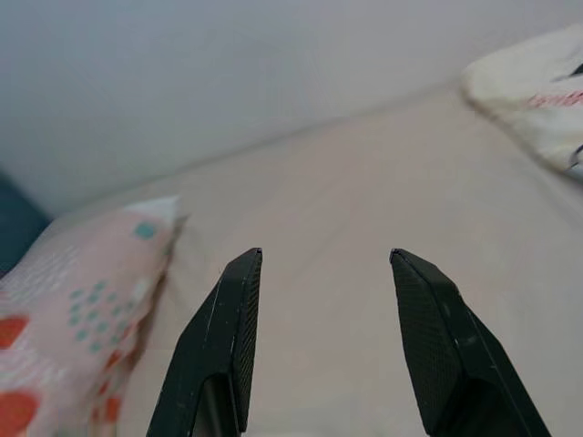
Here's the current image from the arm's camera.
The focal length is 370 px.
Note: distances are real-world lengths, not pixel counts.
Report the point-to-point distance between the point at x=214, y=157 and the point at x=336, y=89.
13.9 inches
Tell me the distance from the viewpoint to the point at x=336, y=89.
34.2 inches
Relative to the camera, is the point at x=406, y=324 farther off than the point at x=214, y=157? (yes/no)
No
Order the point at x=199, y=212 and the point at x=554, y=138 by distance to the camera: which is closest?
The point at x=554, y=138
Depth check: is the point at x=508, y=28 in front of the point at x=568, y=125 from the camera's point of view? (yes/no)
No
